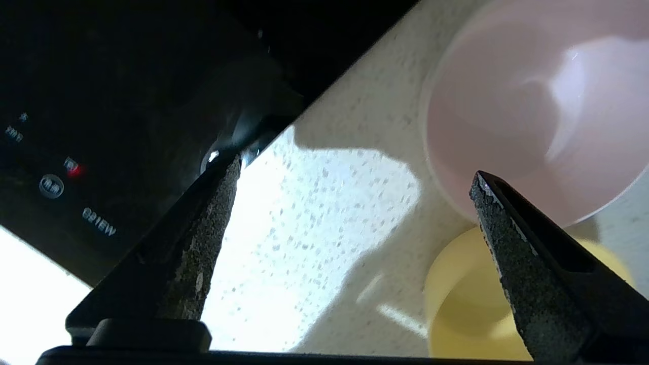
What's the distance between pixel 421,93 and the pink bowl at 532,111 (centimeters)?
approximately 7.1 cm
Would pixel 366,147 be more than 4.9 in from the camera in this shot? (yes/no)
yes
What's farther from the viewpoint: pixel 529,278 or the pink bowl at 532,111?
the pink bowl at 532,111
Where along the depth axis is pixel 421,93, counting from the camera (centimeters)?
approximately 18.8 cm
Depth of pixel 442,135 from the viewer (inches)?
approximately 7.7 in
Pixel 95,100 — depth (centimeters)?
approximately 17.8 cm
